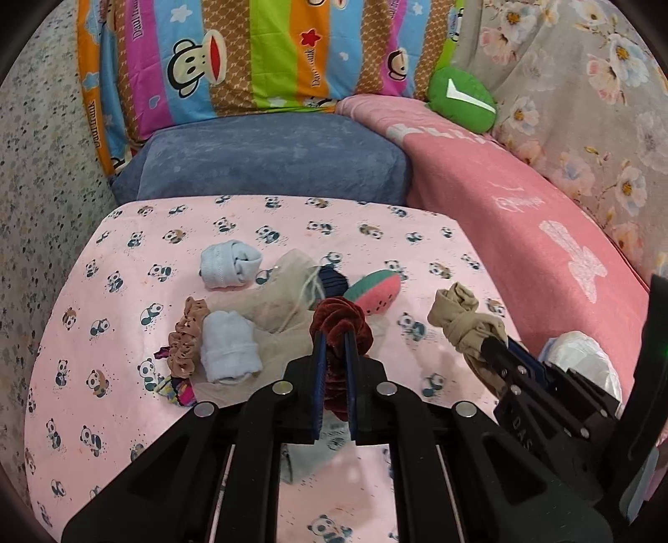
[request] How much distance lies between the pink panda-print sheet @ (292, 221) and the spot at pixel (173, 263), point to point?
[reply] Taking depth into account, the pink panda-print sheet @ (292, 221) and the spot at pixel (173, 263) are 17.8 centimetres apart.
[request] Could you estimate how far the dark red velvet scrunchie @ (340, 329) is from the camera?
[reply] In this image, the depth of the dark red velvet scrunchie @ (340, 329) is roughly 13.3 centimetres.
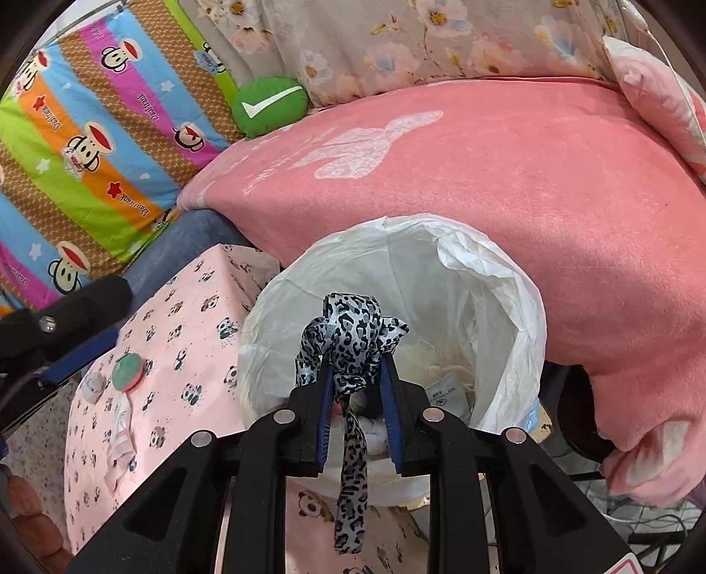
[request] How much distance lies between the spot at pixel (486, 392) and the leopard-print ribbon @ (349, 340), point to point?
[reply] Taking depth into account, the spot at pixel (486, 392) and the leopard-print ribbon @ (349, 340) are 19.2 centimetres apart.
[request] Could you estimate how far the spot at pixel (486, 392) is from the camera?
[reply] In this image, the depth of the spot at pixel (486, 392) is roughly 23.8 centimetres.
